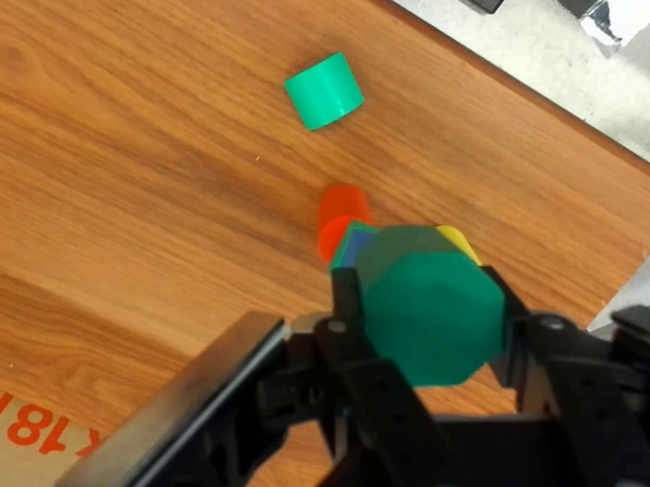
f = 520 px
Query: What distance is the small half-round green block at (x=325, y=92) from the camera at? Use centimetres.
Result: ~28 cm
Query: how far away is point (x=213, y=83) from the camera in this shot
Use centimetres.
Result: ~30 cm
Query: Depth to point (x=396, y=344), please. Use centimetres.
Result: ~15 cm
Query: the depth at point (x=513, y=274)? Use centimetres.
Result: ~35 cm
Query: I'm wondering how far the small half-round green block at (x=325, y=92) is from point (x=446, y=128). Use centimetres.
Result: ~8 cm
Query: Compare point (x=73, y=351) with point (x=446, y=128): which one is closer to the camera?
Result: Point (x=446, y=128)
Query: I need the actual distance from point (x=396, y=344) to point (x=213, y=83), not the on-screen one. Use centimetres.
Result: ~21 cm
